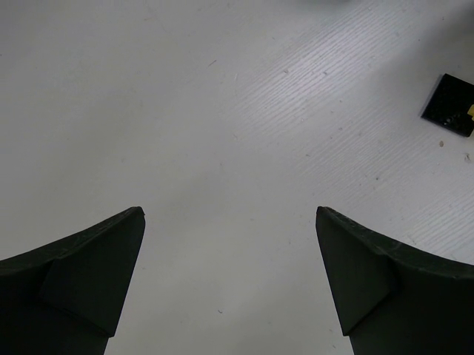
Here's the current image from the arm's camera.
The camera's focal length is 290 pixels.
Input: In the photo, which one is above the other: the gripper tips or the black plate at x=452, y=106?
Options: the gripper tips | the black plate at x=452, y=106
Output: the black plate at x=452, y=106
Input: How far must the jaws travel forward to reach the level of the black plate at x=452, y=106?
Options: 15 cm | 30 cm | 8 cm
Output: 15 cm
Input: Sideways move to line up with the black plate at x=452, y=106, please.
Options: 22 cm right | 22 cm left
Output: 22 cm right
